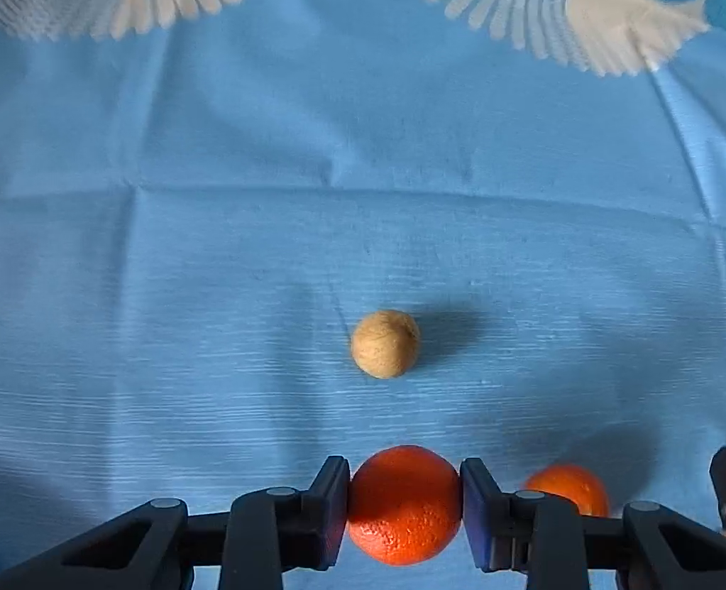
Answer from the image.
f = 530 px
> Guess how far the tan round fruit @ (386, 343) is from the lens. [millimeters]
193 millimeters
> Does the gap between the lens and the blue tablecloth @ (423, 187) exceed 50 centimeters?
No
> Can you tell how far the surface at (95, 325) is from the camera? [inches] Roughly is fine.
8 inches
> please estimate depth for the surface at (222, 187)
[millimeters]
228 millimeters
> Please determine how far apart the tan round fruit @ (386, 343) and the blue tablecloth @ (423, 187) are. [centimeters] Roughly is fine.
9 centimeters
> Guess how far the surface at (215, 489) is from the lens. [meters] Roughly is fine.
0.18 meters
